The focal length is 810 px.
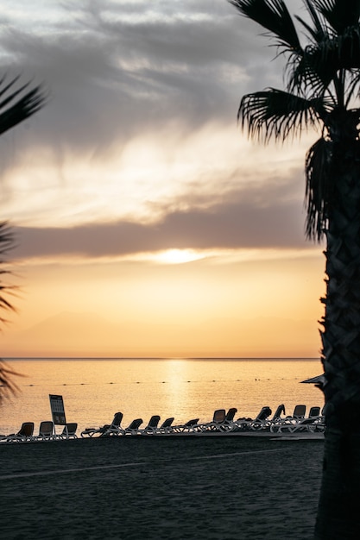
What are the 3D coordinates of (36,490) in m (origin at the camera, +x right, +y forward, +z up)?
(-2.55, 14.34, -3.92)

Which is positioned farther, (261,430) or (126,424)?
(126,424)

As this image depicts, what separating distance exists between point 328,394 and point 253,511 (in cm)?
445

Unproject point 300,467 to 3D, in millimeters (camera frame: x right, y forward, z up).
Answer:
(2592, 17422, -4261)

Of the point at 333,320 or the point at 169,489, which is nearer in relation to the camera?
the point at 333,320

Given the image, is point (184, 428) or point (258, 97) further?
point (184, 428)

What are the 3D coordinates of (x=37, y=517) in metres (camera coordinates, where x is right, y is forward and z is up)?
(-2.04, 11.55, -3.54)

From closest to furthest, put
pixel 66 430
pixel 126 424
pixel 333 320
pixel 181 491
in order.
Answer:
pixel 333 320 < pixel 181 491 < pixel 66 430 < pixel 126 424

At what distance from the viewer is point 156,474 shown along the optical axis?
16.7 m

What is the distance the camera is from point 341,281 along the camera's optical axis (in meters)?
8.06

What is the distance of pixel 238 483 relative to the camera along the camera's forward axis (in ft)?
48.9

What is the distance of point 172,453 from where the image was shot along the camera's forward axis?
869 inches

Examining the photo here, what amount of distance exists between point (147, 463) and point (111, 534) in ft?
28.6

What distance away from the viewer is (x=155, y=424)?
33125mm

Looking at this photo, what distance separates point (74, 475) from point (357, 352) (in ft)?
33.5

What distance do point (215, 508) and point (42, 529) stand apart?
9.22 feet

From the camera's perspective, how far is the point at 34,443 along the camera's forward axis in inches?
1048

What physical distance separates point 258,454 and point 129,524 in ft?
33.3

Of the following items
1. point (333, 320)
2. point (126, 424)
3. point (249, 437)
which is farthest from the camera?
point (126, 424)

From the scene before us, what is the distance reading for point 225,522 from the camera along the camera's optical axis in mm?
11039

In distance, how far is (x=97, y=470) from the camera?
693 inches

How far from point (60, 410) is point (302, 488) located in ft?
64.4

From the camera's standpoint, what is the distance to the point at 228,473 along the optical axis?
1664 cm
